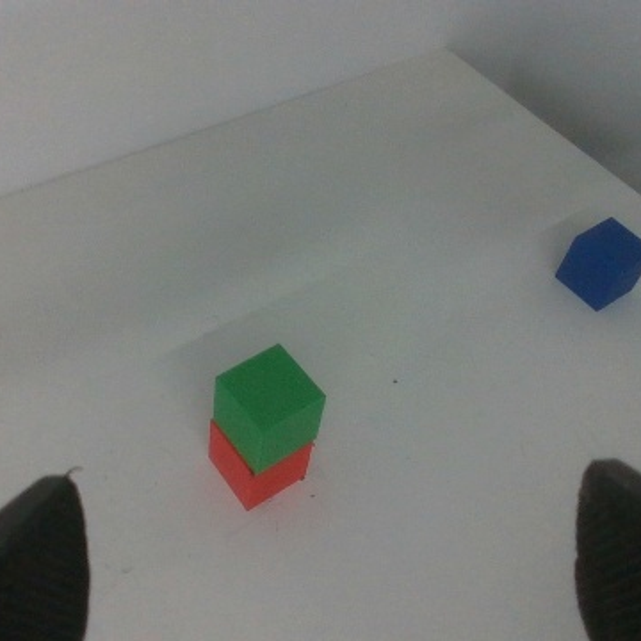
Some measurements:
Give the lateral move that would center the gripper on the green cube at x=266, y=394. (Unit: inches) Roughly 1.1 in to the left for the green cube at x=266, y=394.
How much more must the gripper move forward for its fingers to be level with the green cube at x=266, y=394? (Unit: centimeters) About 33.8 cm, forward only.
